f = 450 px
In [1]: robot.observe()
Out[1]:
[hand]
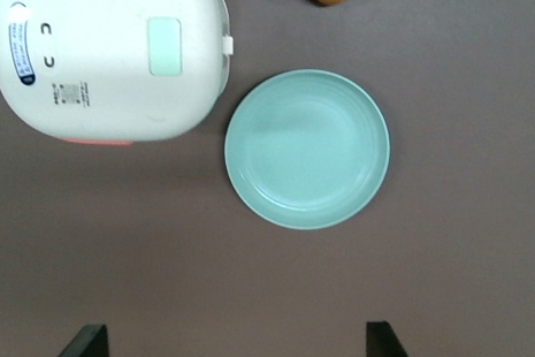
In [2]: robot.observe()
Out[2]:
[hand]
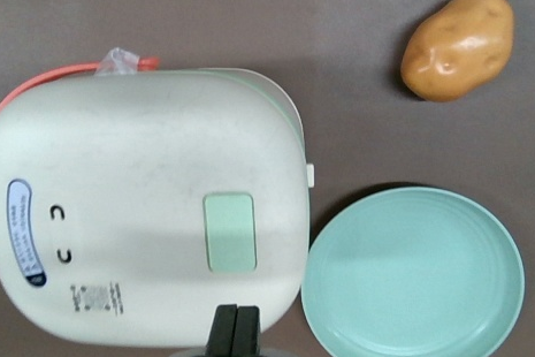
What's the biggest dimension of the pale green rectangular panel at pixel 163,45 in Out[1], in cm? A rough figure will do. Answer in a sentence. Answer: The object referred to as the pale green rectangular panel at pixel 163,45 in Out[1] is roughly 4 cm long.
